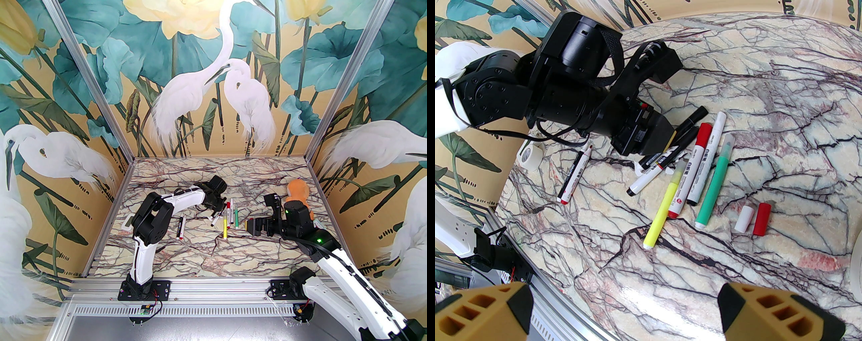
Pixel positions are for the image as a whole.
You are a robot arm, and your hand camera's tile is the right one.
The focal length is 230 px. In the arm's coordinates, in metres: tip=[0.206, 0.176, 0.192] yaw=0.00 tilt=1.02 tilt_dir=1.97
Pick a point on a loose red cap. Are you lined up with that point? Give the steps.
Loose red cap: at (762, 219)
Spot straight below the gripper: (716, 268)
Error right in the image: about 0.064 m
Error up in the image: about 0.048 m
Image right, in the arm's axes = (cos(yaw), sin(yaw)) = (cos(0.00), sin(0.00)) = (1.000, 0.000)
Image up, in the arm's axes = (-sin(yaw), cos(yaw)) = (0.000, 1.000)
Move = error right * image right + error up * image up = 0.064 * (1.000, 0.000) + 0.048 * (0.000, 1.000) = (0.064, 0.048) m
Target = tip + move = (0.206, 0.176) + (0.064, 0.048) = (0.270, 0.224) m
Distance to move = sqrt(0.064^2 + 0.048^2) = 0.080 m
Lined up (within 0.02 m)? 0.080 >= 0.02, so no
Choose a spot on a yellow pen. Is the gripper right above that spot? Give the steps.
Yellow pen: at (664, 213)
Spot straight below the gripper: (716, 268)
Error right in the image: about -0.065 m
Error up in the image: about 0.082 m
Image right, in the arm's axes = (cos(yaw), sin(yaw)) = (cos(0.00), sin(0.00)) = (1.000, 0.000)
Image up, in the arm's axes = (-sin(yaw), cos(yaw)) = (0.000, 1.000)
Move = error right * image right + error up * image up = -0.065 * (1.000, 0.000) + 0.082 * (0.000, 1.000) = (-0.065, 0.082) m
Target = tip + move = (0.206, 0.176) + (-0.065, 0.082) = (0.141, 0.258) m
Distance to move = sqrt((-0.065)^2 + 0.082^2) = 0.105 m
Lined up (within 0.02 m)? 0.105 >= 0.02, so no
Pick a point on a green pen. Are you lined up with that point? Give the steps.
Green pen: at (717, 180)
Spot straight below the gripper: (716, 268)
Error right in the image: about 0.014 m
Error up in the image: about 0.111 m
Image right, in the arm's axes = (cos(yaw), sin(yaw)) = (cos(0.00), sin(0.00)) = (1.000, 0.000)
Image up, in the arm's axes = (-sin(yaw), cos(yaw)) = (0.000, 1.000)
Move = error right * image right + error up * image up = 0.014 * (1.000, 0.000) + 0.111 * (0.000, 1.000) = (0.014, 0.111) m
Target = tip + move = (0.206, 0.176) + (0.014, 0.111) = (0.220, 0.287) m
Distance to move = sqrt(0.014^2 + 0.111^2) = 0.112 m
Lined up (within 0.02 m)? 0.112 >= 0.02, so no
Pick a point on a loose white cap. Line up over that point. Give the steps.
Loose white cap: at (744, 218)
Spot straight below the gripper: (716, 268)
Error right in the image: about 0.042 m
Error up in the image: about 0.055 m
Image right, in the arm's axes = (cos(yaw), sin(yaw)) = (cos(0.00), sin(0.00)) = (1.000, 0.000)
Image up, in the arm's axes = (-sin(yaw), cos(yaw)) = (0.000, 1.000)
Move = error right * image right + error up * image up = 0.042 * (1.000, 0.000) + 0.055 * (0.000, 1.000) = (0.042, 0.055) m
Target = tip + move = (0.206, 0.176) + (0.042, 0.055) = (0.248, 0.231) m
Distance to move = sqrt(0.042^2 + 0.055^2) = 0.069 m
Lined up already (within 0.02 m)? 0.069 >= 0.02, so no
